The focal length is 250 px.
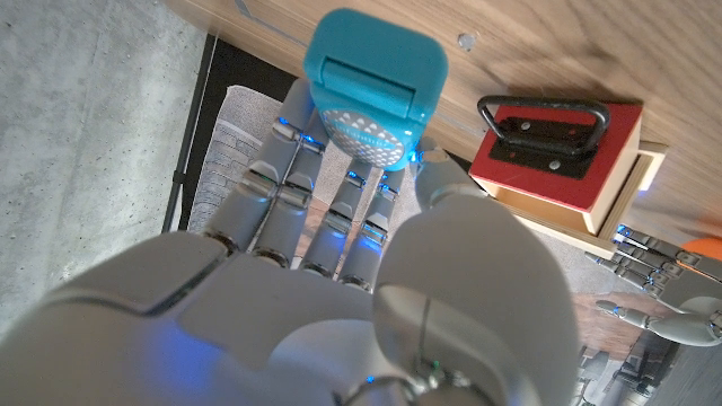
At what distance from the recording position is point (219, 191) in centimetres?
64.0

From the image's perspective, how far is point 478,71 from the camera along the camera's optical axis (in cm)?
26.4

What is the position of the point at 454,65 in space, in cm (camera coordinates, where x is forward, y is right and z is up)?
(27.4, 10.7, 14.5)

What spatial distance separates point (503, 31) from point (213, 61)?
0.67 meters

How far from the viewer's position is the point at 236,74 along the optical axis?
0.63m

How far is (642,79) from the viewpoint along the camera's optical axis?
184mm

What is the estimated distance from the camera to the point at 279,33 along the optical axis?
406 millimetres

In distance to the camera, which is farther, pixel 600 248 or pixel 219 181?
pixel 219 181

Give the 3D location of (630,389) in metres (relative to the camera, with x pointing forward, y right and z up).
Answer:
(0.893, 0.977, -0.595)

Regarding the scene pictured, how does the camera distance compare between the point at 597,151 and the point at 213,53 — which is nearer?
the point at 597,151

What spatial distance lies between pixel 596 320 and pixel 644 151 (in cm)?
86.7

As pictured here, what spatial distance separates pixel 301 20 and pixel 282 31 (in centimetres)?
8.0

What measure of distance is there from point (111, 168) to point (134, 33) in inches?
10.39

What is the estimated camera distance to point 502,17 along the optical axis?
0.604 feet

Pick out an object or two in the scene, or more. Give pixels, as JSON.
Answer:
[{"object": "phone", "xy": [372, 84]}]

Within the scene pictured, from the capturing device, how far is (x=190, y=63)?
69.5 cm

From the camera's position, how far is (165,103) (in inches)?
25.56

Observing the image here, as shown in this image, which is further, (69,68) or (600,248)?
(69,68)
